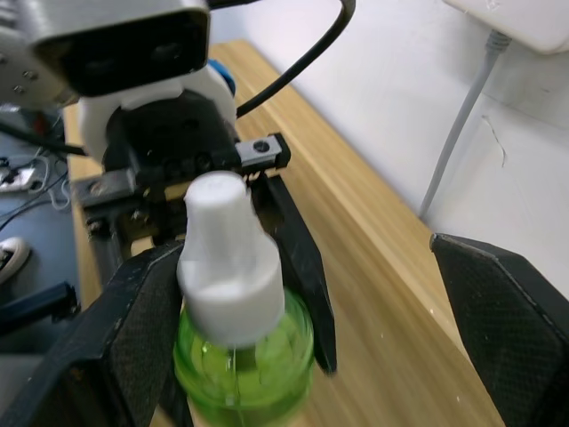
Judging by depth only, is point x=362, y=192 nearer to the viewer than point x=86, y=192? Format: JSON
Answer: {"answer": false}
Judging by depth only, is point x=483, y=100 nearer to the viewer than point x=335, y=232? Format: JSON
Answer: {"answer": true}
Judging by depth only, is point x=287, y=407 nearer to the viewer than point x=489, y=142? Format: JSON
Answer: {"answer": true}
